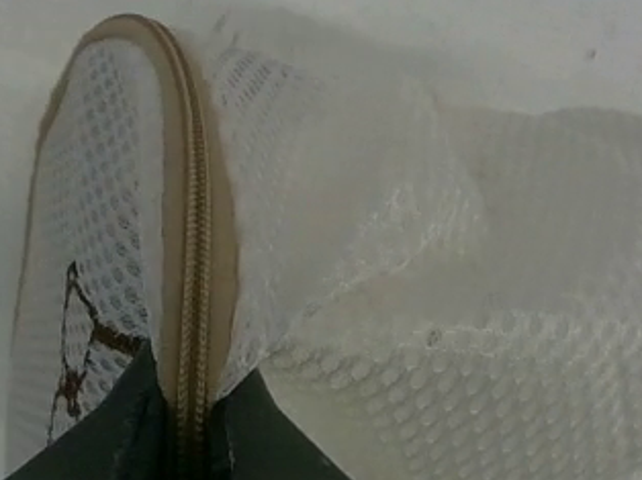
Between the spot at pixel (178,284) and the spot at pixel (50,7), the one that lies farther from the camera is the spot at pixel (50,7).
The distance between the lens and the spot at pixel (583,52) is 32.4 cm.
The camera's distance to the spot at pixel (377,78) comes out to 30.8 cm.
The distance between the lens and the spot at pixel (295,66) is 30.1 cm.
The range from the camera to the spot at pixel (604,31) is 32.5 cm.
